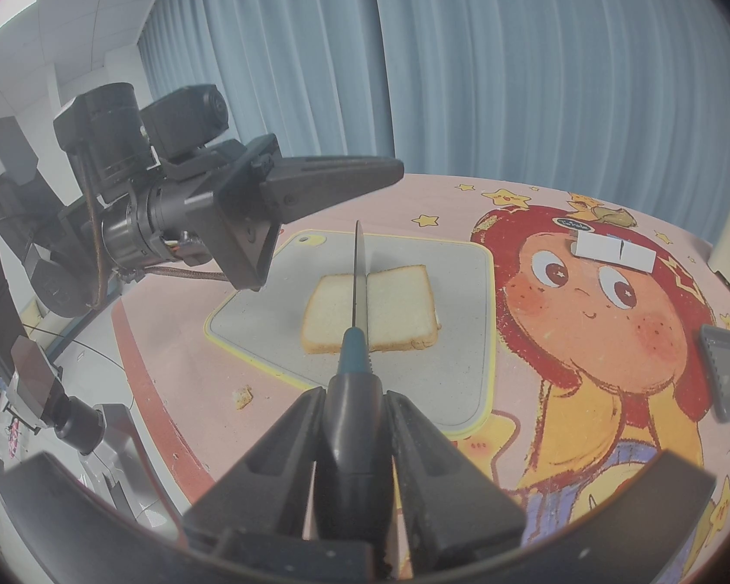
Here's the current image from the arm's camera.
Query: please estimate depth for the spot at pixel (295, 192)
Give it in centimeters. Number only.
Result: 10
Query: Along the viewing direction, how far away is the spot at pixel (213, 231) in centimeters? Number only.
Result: 7
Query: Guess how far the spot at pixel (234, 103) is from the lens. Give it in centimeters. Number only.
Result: 108
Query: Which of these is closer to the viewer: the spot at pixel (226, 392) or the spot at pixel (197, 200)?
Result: spot at pixel (197, 200)
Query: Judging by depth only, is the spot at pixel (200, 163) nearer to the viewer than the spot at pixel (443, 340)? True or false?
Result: True.
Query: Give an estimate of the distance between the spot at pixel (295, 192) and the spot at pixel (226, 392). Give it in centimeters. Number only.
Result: 15
